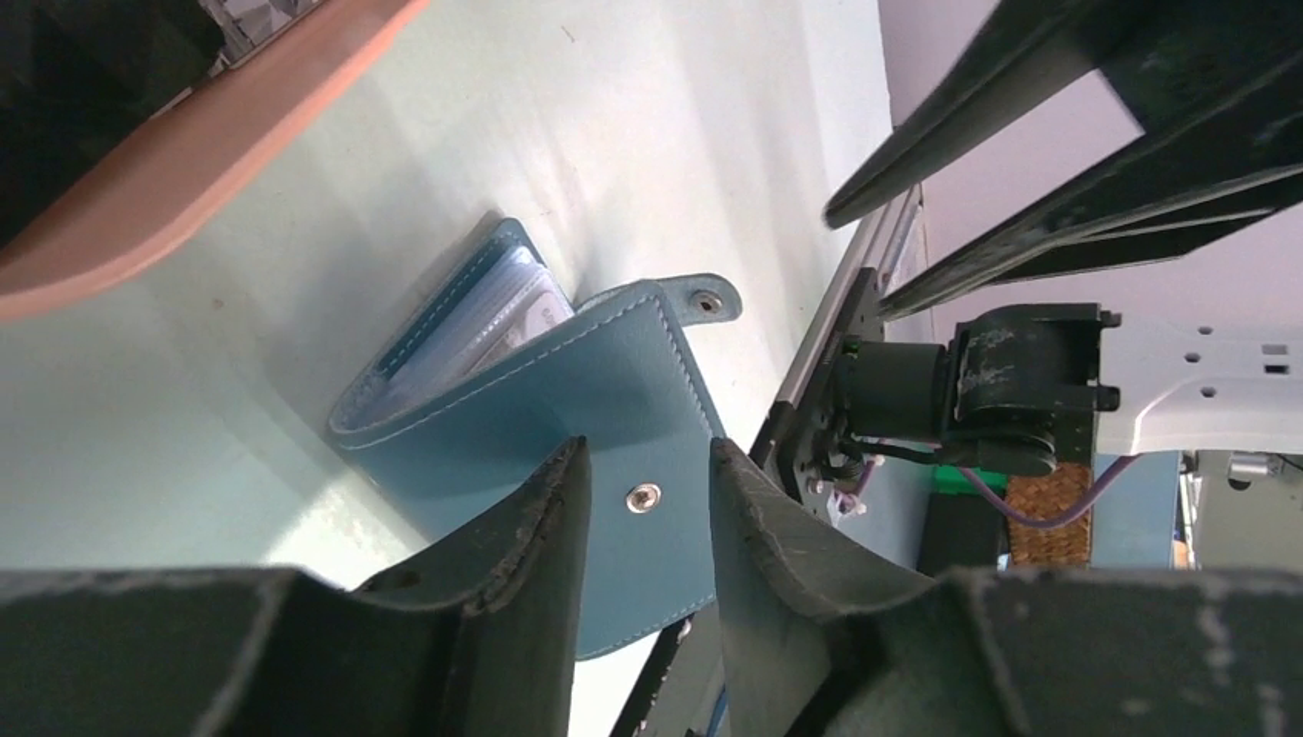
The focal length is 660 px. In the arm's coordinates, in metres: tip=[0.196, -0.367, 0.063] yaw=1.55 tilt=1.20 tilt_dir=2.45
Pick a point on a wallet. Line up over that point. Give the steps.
Wallet: at (538, 407)
Spot straight below the gripper: (626, 447)
Gap right in the picture ~ -0.019 m
Gap up in the picture ~ 0.011 m
Picture right, in the arm's axes = (cos(yaw), sin(yaw)) = (cos(1.55), sin(1.55)) = (0.021, 1.000)
Picture up, in the arm's axes = (-sin(yaw), cos(yaw)) = (-1.000, 0.021)
Move = gap right * picture right + gap up * picture up = -0.019 * (0.021, 1.000) + 0.011 * (-1.000, 0.021) = (-0.011, -0.019) m
Goal = tip + move = (0.196, -0.367) + (-0.011, -0.019) = (0.185, -0.386) m
Distance to move = sqrt((-0.011)**2 + (-0.019)**2) = 0.022 m
Lined up before moving (within 0.02 m)? 0.022 >= 0.02, so no
